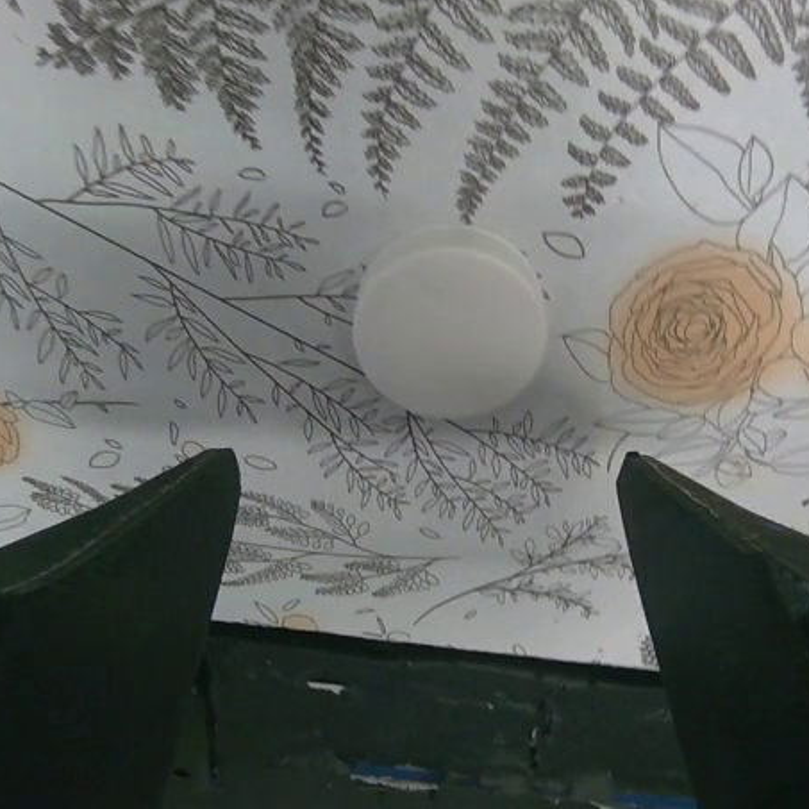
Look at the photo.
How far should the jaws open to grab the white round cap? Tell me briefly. Close to 3.8 centimeters.
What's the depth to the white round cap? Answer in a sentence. I'd estimate 13.8 centimeters.
